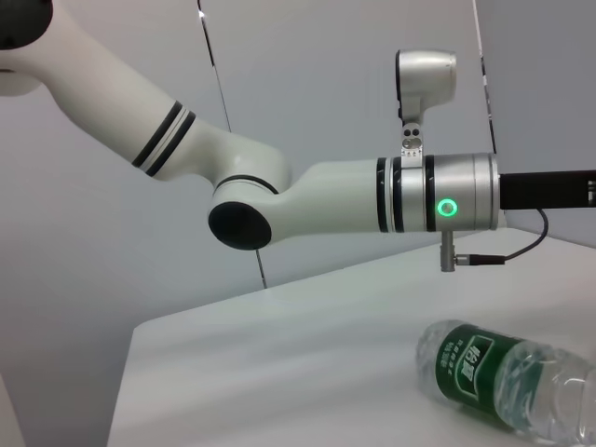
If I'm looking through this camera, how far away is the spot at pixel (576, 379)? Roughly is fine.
approximately 35 cm
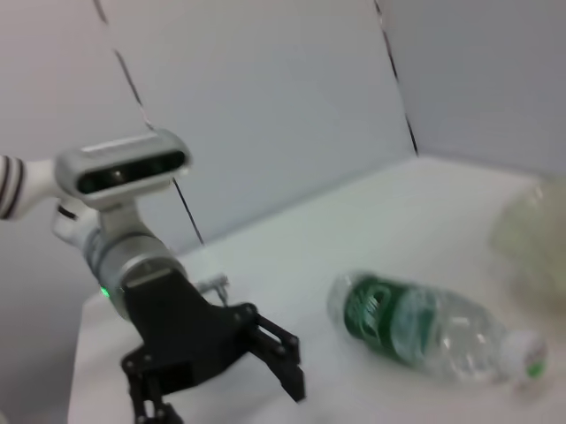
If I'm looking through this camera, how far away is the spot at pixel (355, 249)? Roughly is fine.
approximately 65 cm
